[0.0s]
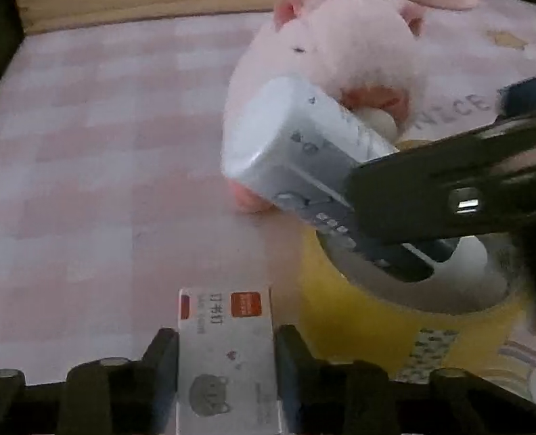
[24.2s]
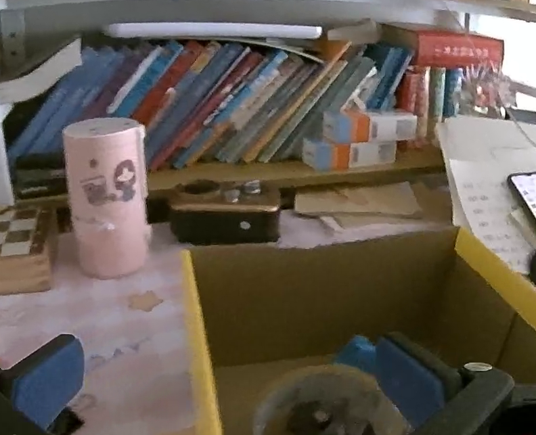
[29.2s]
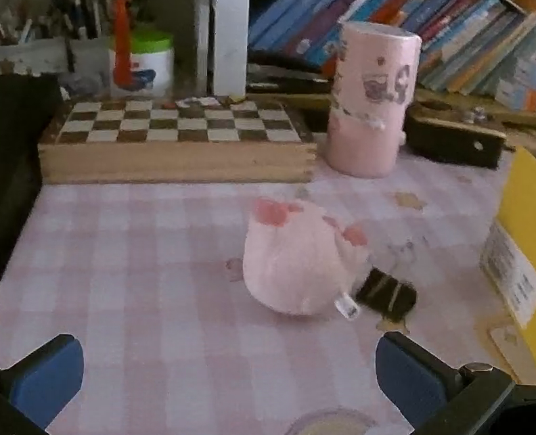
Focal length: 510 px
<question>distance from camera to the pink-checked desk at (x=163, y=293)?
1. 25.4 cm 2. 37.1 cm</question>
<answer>2.</answer>
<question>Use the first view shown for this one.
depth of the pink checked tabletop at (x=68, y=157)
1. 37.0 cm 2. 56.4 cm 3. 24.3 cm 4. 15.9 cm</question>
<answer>3.</answer>
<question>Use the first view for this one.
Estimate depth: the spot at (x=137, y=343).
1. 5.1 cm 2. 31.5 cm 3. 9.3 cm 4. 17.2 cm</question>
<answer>4.</answer>
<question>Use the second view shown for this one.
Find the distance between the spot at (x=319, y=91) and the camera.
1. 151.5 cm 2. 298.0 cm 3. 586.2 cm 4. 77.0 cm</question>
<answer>4.</answer>
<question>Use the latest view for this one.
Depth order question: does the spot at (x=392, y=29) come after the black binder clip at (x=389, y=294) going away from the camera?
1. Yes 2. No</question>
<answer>1.</answer>
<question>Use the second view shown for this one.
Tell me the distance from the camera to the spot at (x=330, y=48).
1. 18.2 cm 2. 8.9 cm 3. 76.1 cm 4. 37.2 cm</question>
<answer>3.</answer>
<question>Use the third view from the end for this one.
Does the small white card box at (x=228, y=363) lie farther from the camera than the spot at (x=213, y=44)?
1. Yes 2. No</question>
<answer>2.</answer>
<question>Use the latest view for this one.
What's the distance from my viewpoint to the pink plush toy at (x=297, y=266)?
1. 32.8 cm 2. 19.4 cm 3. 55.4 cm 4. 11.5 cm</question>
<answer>1.</answer>
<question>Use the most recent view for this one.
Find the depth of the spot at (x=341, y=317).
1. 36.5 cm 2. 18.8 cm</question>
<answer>1.</answer>
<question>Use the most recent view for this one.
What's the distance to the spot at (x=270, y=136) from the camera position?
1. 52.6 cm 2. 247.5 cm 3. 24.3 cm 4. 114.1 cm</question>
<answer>1.</answer>
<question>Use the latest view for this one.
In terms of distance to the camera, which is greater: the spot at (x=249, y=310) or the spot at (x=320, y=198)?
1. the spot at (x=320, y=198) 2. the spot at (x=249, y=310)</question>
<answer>1.</answer>
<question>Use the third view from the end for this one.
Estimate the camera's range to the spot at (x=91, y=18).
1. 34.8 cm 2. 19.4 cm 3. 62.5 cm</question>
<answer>1.</answer>
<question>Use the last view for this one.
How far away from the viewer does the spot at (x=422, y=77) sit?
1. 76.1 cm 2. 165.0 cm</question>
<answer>1.</answer>
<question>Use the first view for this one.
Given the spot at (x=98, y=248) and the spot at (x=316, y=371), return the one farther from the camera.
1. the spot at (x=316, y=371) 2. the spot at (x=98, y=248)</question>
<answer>2.</answer>
